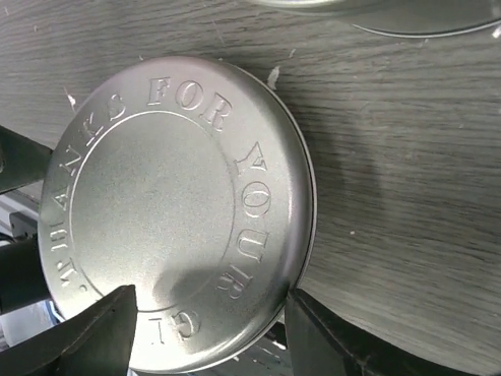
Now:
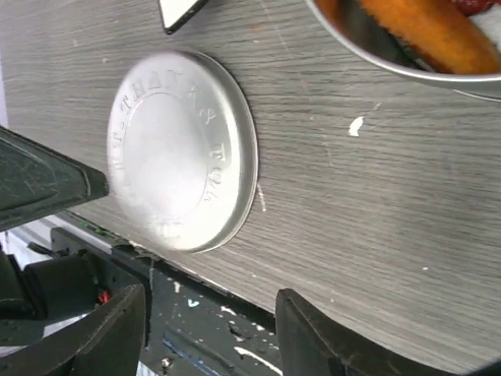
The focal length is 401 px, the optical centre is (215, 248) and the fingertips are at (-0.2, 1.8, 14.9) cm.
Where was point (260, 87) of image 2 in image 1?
[179, 43]
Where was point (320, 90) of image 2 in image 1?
[236, 41]
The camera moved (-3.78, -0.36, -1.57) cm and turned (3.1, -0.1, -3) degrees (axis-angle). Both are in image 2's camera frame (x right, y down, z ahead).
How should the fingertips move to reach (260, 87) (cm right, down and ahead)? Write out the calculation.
Same point in image 1: (179, 43)
Lens distortion: small
Without the rotation = (179, 43) rotated by (-3.1, 0.1, 3) degrees = (191, 68)
Disparity in x = 191 - 260 = -69 px
Pixels from centre = 191 - 215 = -24 px
Depth = (focal length * move right - pixels from centre * move ahead) / disparity = (401 * (-3.78) - (-24) * (-1.57)) / (-69) = (-1515.78 - 37.68) / (-69) = -1553.46 / (-69) = 22.5 cm
Right of the camera = (x - centre x) * depth / focal length = (260 - 215) * 22.5 / 401 = 2.5 cm
Down from the camera = (y - centre y) * depth / focal length = (87 - 248) * 22.5 / 401 = -9.0 cm
Offset = (right, down, depth) - fingertips = (2.5, -9.0, 22.5) - (-0.2, 1.8, 14.9) = (2.7, -10.8, 7.6) cm
Would closing now pinch that exact spot? no
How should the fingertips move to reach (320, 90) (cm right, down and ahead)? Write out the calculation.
Same point in image 1: (236, 41)
Lens distortion: small
Without the rotation = (236, 41) rotated by (-3.1, 0.1, 3) degrees = (246, 69)
Disparity in x = 246 - 320 = -74 px
Pixels from centre = 246 - 215 = 31 px
Depth = (focal length * move right - pixels from centre * move ahead) / disparity = (401 * (-3.78) - 31 * (-1.57)) / (-74) = (-1515.78 - (-48.67)) / (-74) = -1467.11 / (-74) = 19.8 cm
Right of the camera = (x - centre x) * depth / focal length = (320 - 215) * 19.8 / 401 = 5.2 cm
Down from the camera = (y - centre y) * depth / focal length = (90 - 248) * 19.8 / 401 = -7.8 cm
Offset = (right, down, depth) - fingertips = (5.2, -7.8, 19.8) - (-0.2, 1.8, 14.9) = (5.4, -9.6, 4.9) cm
Would closing now pinch that exact spot? no
